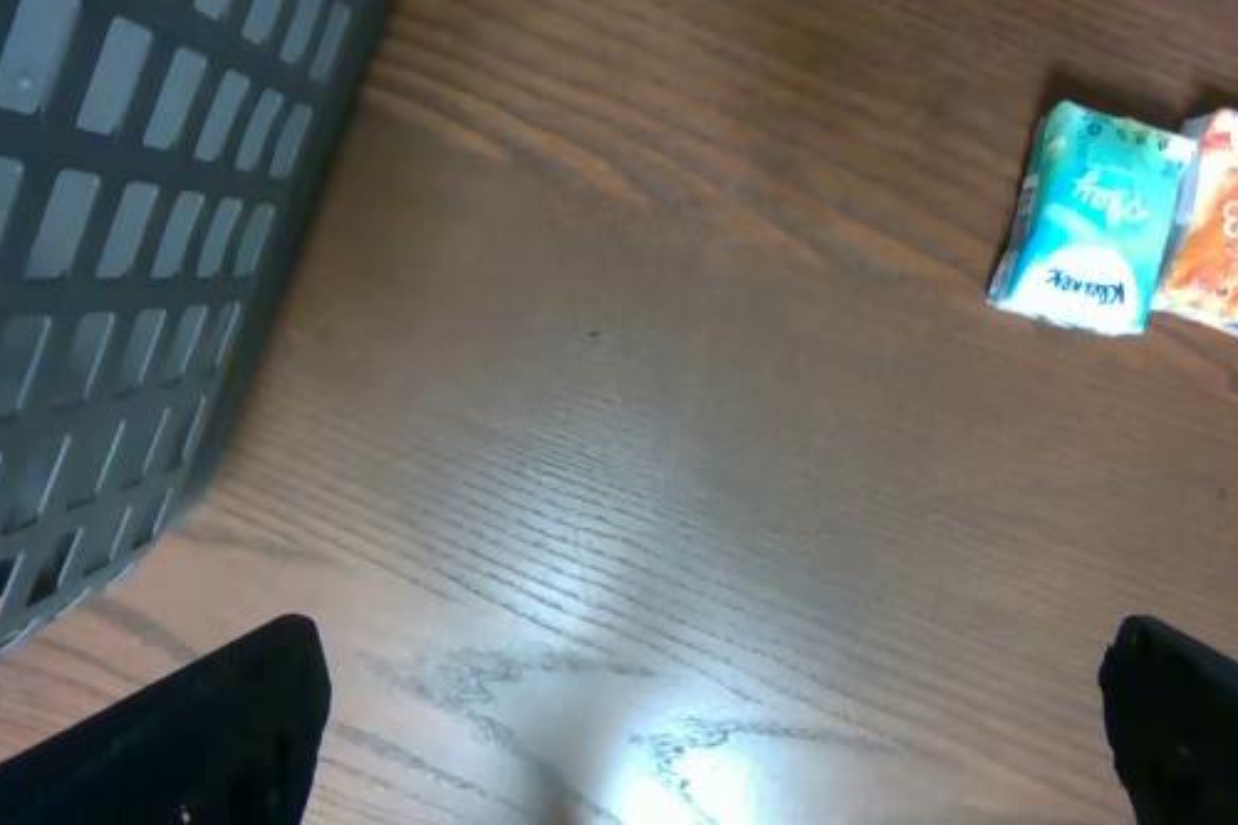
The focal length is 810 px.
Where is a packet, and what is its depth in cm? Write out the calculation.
Position in the image: (1100, 192)
Edges: (1061, 326), (1122, 119)
Span in the image = √((1122 - 1061)² + (326 - 119)²) = 216 px
True span ≈ 7.5 cm
Distance from the camera = focal length · true span / span in the image = 810 · 7.5 / 216 = 28.1 cm
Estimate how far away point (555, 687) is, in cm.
33.9
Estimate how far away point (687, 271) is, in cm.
32.3
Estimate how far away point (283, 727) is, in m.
0.087
